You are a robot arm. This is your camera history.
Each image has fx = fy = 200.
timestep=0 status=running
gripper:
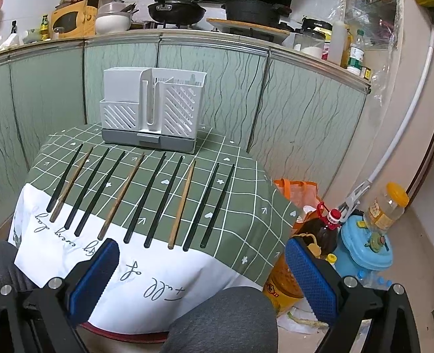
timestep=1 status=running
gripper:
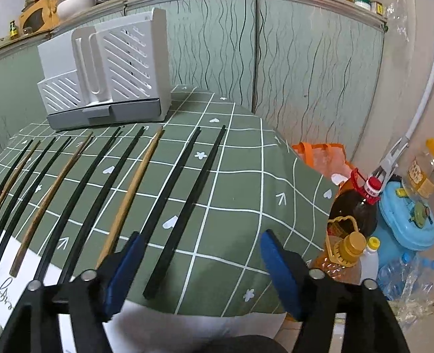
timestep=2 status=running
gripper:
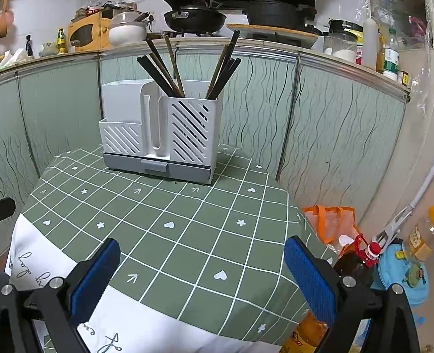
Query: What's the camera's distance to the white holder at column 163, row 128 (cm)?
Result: About 35.1 cm.
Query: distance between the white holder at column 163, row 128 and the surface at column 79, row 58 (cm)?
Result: About 76.8 cm.
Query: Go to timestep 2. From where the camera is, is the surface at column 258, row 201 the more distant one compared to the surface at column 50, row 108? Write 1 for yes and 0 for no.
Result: 0
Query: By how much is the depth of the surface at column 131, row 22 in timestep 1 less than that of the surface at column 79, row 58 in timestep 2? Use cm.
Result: 41.2 cm.
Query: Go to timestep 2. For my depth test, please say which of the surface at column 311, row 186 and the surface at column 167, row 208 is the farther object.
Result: The surface at column 311, row 186.
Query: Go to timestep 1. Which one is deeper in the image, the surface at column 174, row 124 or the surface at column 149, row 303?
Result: The surface at column 174, row 124.
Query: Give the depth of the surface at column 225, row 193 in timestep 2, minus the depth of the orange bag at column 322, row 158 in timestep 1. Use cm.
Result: -20.9 cm.
